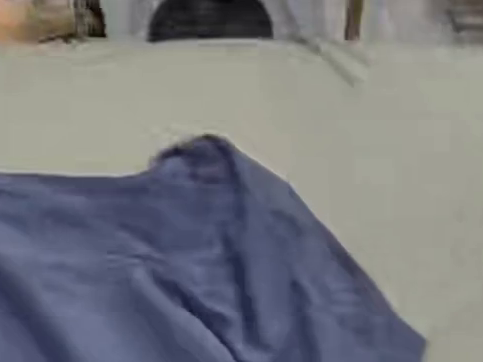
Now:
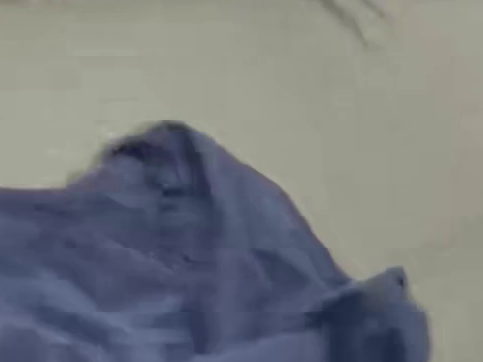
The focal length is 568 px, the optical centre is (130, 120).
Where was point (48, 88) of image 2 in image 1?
[98, 115]
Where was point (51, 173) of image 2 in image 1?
[116, 167]
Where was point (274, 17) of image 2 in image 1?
[281, 67]
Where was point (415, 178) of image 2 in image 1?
[392, 182]
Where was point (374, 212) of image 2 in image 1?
[359, 203]
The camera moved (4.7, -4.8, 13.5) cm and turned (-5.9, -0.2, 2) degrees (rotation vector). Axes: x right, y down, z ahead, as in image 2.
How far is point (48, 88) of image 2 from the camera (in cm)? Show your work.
In image 1: (98, 115)
Lens distortion: small
Without the rotation = (98, 115) rotated by (5.9, 0.2, -2) degrees = (99, 57)
Shift in x = 99 - 48 = 51 px
Pixels from centre = 99 - 130 = -31 px
Depth = (focal length × move right - pixels from centre × move ahead) / shift = (568 × 4.7 - (-31) × 13.5) / 51 = (2669.6 - (-418.5)) / 51 = 3088.1 / 51 = 60.6 cm
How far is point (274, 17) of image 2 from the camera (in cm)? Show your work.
In image 1: (281, 67)
Lens distortion: small
Without the rotation = (281, 67) rotated by (5.9, 0.2, -2) degrees = (282, 2)
Shift in y = 2 - 17 = -15 px
Pixels from centre = 2 - 120 = -118 px
Depth = (focal length × move down - pixels from centre × move ahead) / shift = (568 × (-4.8) - (-118) × 13.5) / (-15) = (-2726.4 - (-1593)) / (-15) = -1133.4 / (-15) = 75.6 cm
